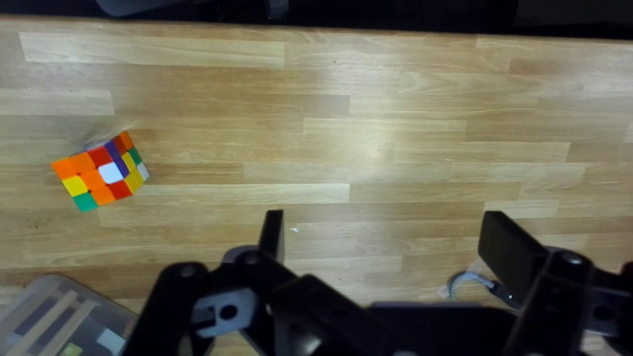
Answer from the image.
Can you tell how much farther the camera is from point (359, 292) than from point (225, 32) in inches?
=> approx. 5.9 inches
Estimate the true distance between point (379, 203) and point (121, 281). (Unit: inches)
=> approx. 13.9 inches
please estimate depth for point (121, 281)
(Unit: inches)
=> approx. 18.7 inches
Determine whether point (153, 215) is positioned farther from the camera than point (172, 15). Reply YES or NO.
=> YES
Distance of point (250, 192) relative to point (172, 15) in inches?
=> approx. 8.2 inches
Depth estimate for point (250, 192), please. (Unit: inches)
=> approx. 17.6 inches
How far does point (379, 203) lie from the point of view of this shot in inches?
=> approx. 18.6 inches
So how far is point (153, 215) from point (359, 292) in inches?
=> approx. 11.8 inches
